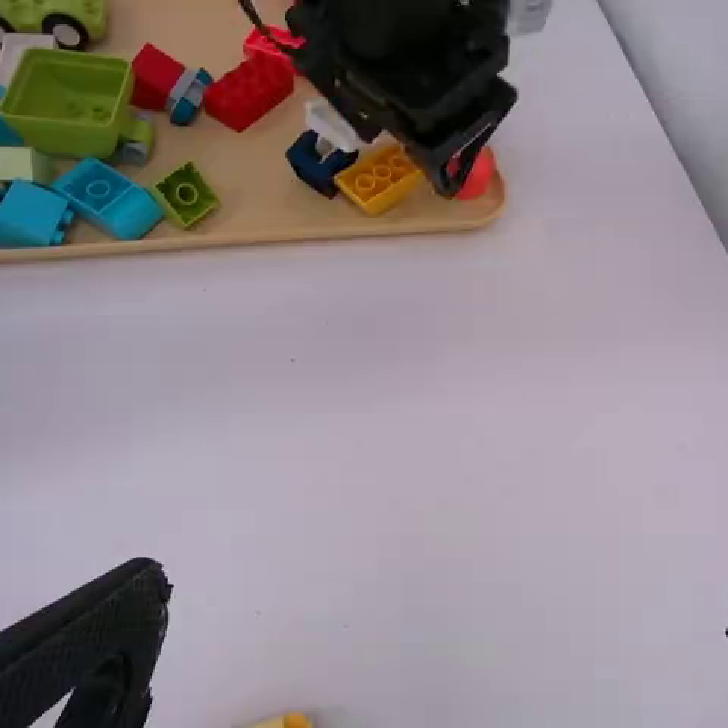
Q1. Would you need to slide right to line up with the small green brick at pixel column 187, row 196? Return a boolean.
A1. false

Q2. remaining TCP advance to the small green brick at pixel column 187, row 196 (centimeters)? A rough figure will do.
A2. 33

